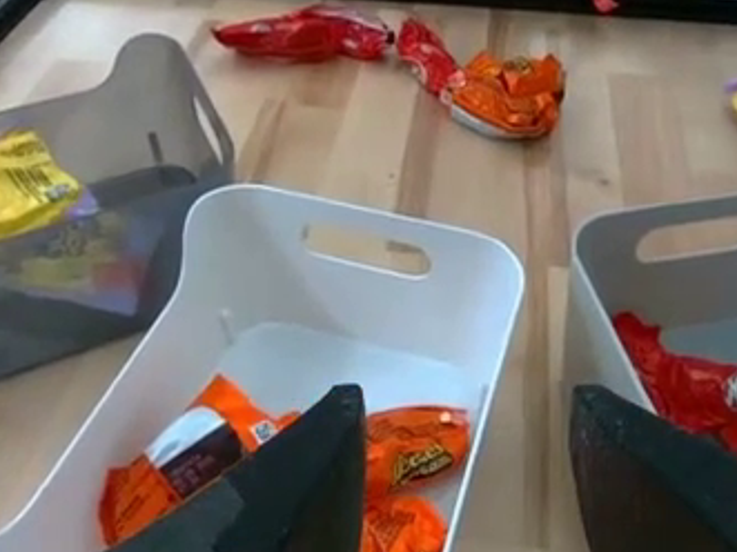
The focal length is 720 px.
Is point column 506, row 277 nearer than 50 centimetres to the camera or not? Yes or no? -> yes
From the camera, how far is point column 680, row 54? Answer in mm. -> 521 millimetres
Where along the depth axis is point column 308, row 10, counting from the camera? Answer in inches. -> 20.6 inches
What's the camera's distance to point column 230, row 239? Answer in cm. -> 31.1 centimetres
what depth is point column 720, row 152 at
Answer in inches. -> 17.4 inches
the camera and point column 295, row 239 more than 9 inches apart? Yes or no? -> yes
